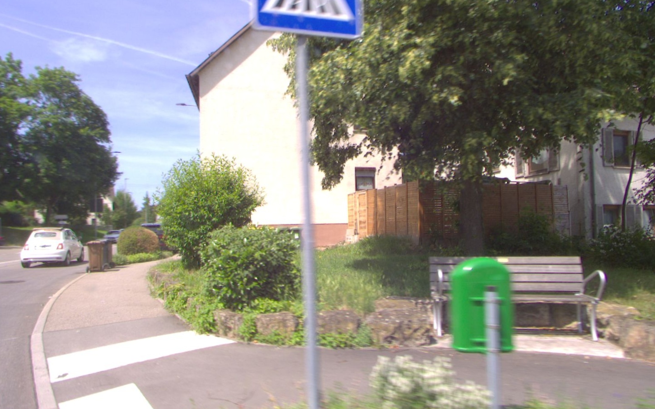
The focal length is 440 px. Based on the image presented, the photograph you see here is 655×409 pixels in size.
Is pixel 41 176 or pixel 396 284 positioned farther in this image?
pixel 41 176

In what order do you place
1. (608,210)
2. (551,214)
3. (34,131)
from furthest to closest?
(34,131) → (608,210) → (551,214)

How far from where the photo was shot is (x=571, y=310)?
20.5ft

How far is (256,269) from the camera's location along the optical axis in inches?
230

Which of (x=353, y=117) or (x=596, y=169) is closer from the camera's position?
(x=353, y=117)

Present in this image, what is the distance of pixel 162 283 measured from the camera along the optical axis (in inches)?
343

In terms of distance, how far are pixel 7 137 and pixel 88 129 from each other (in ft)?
24.0

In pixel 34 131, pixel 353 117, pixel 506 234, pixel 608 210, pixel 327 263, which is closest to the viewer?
pixel 353 117

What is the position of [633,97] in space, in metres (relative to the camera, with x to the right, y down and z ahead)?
(4.79, -1.60, 7.20)

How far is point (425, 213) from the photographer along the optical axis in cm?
1371

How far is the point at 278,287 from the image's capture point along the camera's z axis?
596 centimetres

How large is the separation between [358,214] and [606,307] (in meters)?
12.3

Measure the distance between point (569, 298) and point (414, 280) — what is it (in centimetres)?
246

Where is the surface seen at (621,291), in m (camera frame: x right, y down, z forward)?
(4.68, 1.34, 7.18)

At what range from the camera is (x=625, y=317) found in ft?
18.1

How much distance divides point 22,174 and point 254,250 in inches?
1748

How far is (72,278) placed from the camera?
1237 centimetres

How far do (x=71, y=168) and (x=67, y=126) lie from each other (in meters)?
3.88

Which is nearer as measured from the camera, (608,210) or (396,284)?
(396,284)

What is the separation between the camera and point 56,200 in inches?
1862

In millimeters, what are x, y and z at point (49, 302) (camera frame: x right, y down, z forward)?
(-5143, 1746, 7971)

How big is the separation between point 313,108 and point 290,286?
13.5 ft

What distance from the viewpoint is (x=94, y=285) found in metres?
10.5
